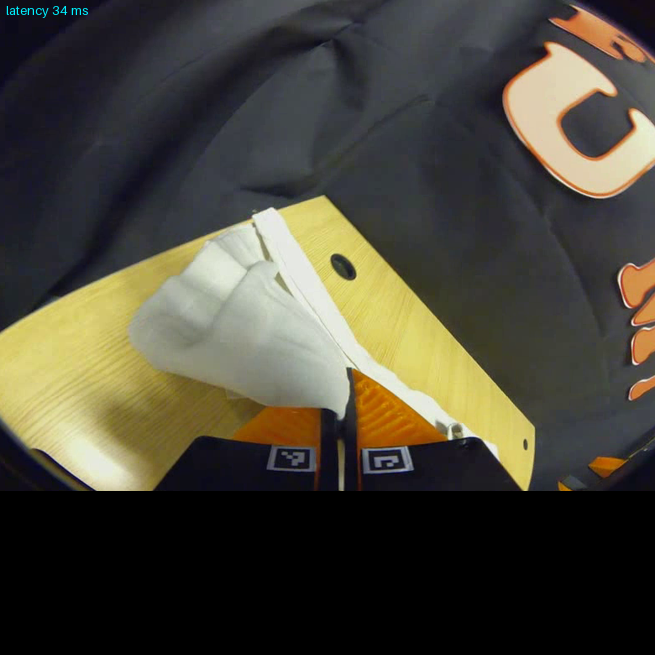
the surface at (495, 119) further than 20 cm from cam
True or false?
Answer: true
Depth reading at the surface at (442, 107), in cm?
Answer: 37.3 cm
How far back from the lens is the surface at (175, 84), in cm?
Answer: 33.0 cm
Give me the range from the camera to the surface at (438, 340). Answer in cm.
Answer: 48.6 cm
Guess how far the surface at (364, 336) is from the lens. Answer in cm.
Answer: 35.5 cm
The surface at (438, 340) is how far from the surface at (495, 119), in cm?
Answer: 49.0 cm
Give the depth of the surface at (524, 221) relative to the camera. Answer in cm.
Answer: 37.9 cm
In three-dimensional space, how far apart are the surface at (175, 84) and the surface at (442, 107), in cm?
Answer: 46.3 cm
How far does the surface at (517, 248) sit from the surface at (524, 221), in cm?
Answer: 6.1 cm
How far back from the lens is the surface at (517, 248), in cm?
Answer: 40.3 cm
